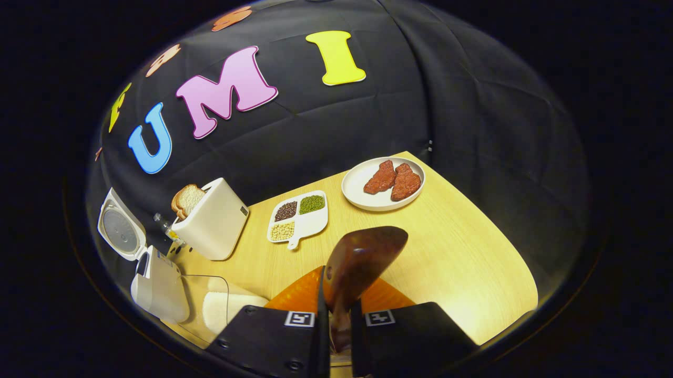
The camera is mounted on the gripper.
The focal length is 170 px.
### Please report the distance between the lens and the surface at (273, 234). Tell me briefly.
The depth of the surface at (273, 234) is 0.362 metres.

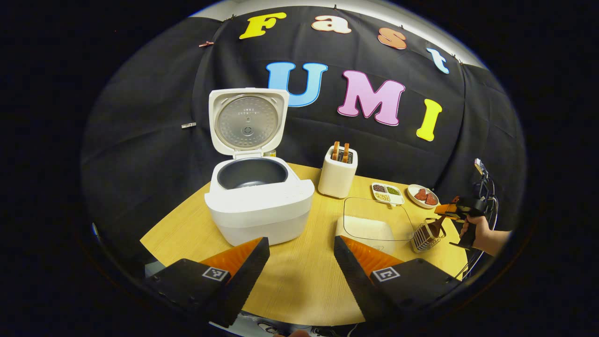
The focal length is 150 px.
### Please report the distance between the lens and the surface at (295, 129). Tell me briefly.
The depth of the surface at (295, 129) is 0.759 metres.

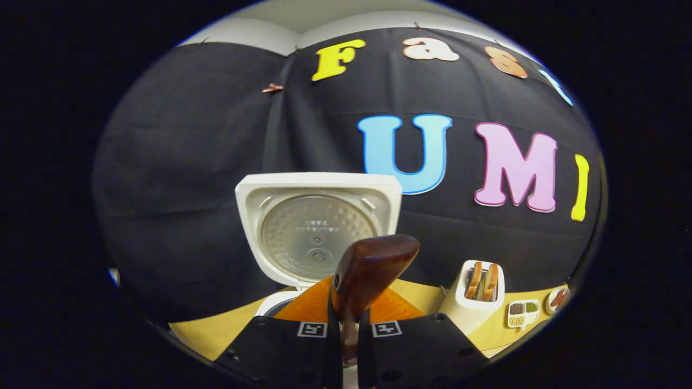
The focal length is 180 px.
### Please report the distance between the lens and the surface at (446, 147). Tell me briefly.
The depth of the surface at (446, 147) is 0.464 metres.

